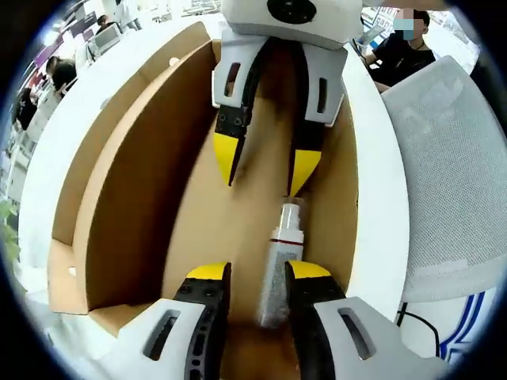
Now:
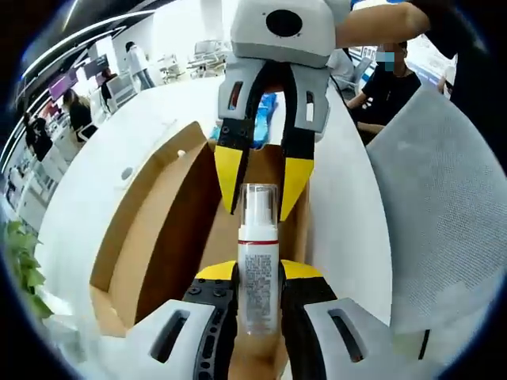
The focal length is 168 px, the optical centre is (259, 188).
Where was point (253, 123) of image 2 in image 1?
moved
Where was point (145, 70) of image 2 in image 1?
[136, 20]
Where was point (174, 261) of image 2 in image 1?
[147, 191]
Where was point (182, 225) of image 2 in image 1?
[163, 135]
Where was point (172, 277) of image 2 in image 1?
[143, 217]
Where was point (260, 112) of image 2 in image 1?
hidden
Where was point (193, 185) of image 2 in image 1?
[185, 85]
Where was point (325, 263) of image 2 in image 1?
hidden
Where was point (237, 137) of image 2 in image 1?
moved
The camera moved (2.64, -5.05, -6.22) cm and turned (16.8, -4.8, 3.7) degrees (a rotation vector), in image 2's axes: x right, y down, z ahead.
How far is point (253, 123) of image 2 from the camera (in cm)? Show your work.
In image 1: it moved, so can't triangulate
Depth by eye ≈ 12.2 cm
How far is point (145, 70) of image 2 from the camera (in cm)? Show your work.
In image 1: (136, 20)
Lens distortion: too large to triangulate
Depth by eye ≈ 216.6 cm
